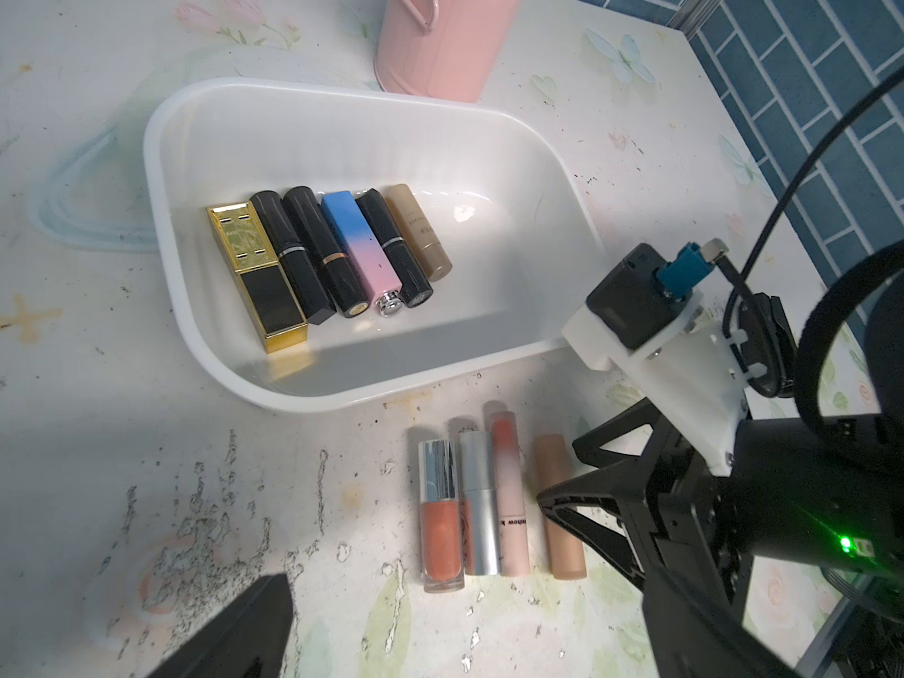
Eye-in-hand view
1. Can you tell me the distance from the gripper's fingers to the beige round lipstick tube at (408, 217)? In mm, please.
Approximately 227 mm
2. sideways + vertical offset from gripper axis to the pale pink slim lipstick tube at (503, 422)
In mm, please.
24 mm to the right, 56 mm down
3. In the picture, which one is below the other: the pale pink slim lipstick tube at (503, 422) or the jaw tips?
The jaw tips
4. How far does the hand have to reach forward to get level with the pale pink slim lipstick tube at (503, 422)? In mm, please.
Approximately 142 mm
